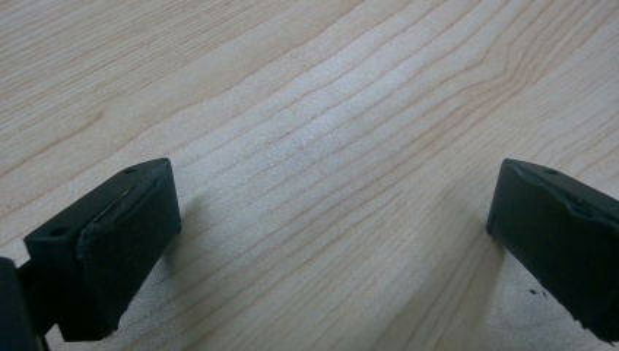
[request] Range to pixel column 481, row 145? A rough figure will do.
[reply] 0.12 m.
[request] I want to know how far pixel column 337, row 116 is from the camera. A rough figure will do.
[reply] 0.13 m.
[request] the depth at pixel column 507, row 227? A rough figure will do.
[reply] 0.08 m.
[request] How far is pixel column 56, row 227 from where the picture was taken? A rough figure will do.
[reply] 0.06 m.
[request] How far back from the lens is pixel column 540, row 152? A rough figure will do.
[reply] 0.12 m.
[request] How far is pixel column 485, row 123 from me, looking through this camera? A rough figure will do.
[reply] 0.12 m.
[request] Please report the distance between the lens and pixel column 117, row 154. A rough figure will do.
[reply] 0.12 m.
[request] Determine the distance from pixel column 56, row 227 to pixel column 507, row 227. A rough figure will do.
[reply] 0.10 m.
